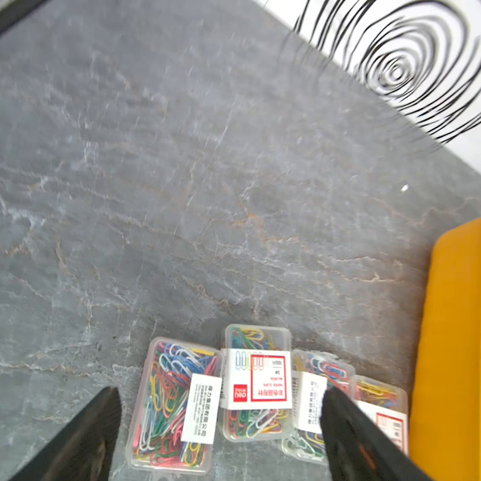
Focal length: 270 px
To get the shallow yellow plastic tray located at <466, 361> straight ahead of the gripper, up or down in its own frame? down
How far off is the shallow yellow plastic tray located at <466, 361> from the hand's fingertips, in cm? 22.6cm
